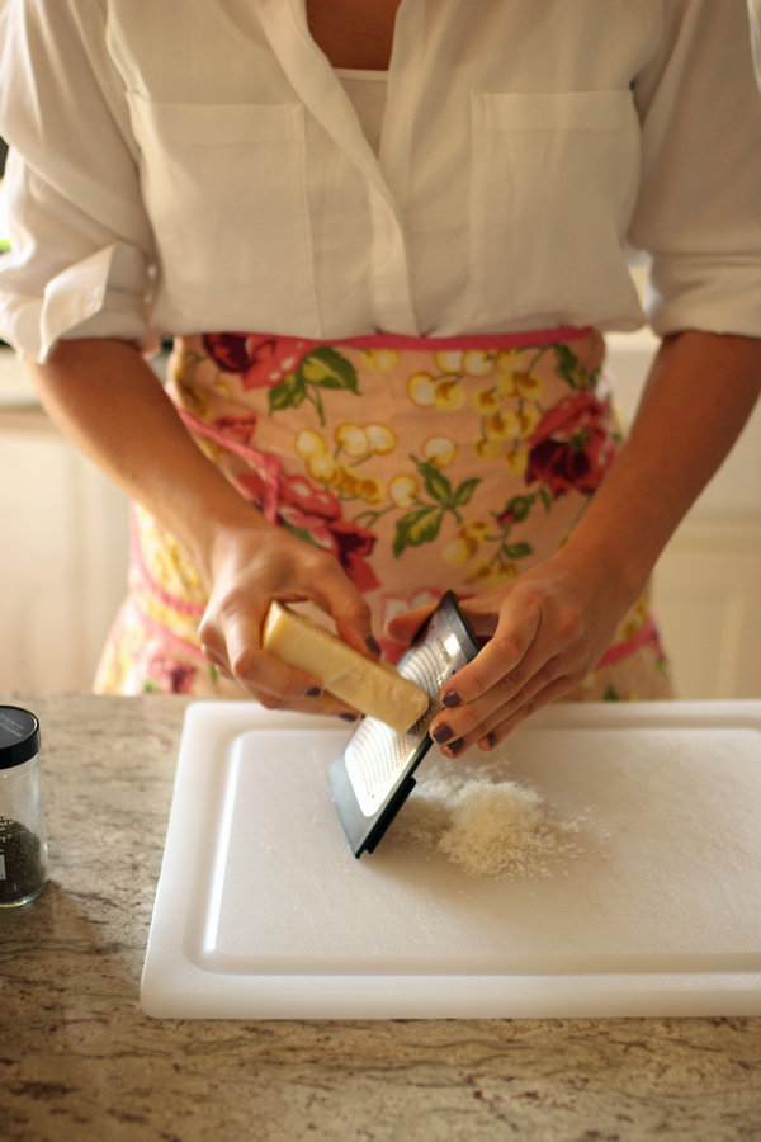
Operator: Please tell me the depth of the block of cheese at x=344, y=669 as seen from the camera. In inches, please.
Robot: The camera is 43.7 inches from the block of cheese at x=344, y=669.
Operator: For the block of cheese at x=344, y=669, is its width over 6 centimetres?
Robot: No
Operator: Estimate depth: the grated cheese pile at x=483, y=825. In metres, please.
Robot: About 1.125 metres.
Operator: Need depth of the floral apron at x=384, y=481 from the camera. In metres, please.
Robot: The floral apron at x=384, y=481 sits about 1.328 metres away.
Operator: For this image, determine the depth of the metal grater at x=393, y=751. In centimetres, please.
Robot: I'd say 112.2 centimetres.
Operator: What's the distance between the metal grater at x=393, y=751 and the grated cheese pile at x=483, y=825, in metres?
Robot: Straight line: 0.082 metres.
